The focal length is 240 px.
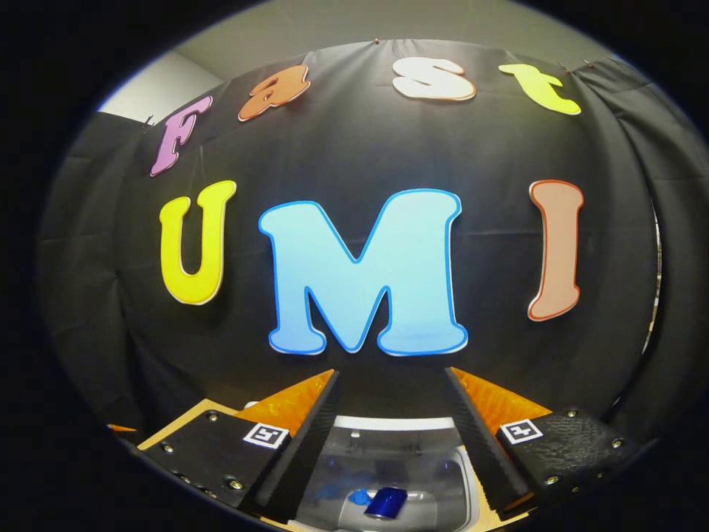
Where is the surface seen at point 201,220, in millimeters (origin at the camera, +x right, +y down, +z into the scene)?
(-343, -123, 457)

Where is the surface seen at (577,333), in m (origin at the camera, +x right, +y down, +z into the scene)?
(0.470, 0.150, 0.332)

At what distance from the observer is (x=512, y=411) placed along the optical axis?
0.071 meters

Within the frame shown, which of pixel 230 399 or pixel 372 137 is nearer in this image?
pixel 372 137

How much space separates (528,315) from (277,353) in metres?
0.484

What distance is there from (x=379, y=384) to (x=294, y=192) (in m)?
0.416

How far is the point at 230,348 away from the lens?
47.4 cm

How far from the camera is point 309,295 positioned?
0.384m

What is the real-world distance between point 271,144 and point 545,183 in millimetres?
525

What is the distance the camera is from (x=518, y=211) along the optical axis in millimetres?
324

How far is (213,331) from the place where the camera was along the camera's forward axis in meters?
0.478

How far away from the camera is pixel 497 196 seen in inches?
13.00

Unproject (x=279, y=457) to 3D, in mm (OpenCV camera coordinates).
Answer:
(-28, 71, 53)

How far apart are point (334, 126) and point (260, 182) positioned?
0.182m

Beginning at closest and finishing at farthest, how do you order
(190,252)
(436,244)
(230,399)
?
1. (436,244)
2. (190,252)
3. (230,399)

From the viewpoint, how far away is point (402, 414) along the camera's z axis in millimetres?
392

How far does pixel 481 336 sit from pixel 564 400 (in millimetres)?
415

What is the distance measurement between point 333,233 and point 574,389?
28.04 inches

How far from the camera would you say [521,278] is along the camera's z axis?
336mm

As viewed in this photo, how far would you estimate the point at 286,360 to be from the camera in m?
0.435

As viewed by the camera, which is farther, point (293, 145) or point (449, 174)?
point (293, 145)

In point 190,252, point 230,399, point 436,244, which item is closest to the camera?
point 436,244

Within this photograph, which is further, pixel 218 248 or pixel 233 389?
pixel 233 389
